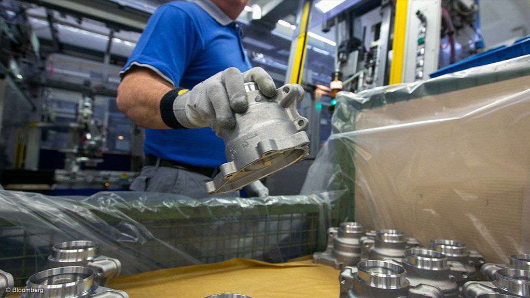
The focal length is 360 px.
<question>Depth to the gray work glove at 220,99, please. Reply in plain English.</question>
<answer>The camera sees the gray work glove at 220,99 at a depth of 0.658m.</answer>
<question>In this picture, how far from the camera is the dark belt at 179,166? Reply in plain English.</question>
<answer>Looking through the camera, the dark belt at 179,166 is about 1.148m away.</answer>
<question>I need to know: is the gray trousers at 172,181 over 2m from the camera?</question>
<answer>No.</answer>
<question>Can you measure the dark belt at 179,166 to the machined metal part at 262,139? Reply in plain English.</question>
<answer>The vector from the dark belt at 179,166 to the machined metal part at 262,139 has a length of 0.601m.</answer>
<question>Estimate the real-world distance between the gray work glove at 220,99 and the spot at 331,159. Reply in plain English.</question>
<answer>The actual distance between the gray work glove at 220,99 and the spot at 331,159 is close to 0.633m.</answer>
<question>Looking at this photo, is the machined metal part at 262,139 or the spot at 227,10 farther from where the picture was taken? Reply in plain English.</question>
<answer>When the machined metal part at 262,139 and the spot at 227,10 are compared by camera distance, the farther is the spot at 227,10.</answer>
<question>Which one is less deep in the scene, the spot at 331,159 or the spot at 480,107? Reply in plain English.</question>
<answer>Of the spot at 331,159 and the spot at 480,107, the camera is closer to the spot at 480,107.</answer>
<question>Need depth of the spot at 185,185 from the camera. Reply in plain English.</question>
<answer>From where the picture was taken, the spot at 185,185 is about 1.125m away.</answer>
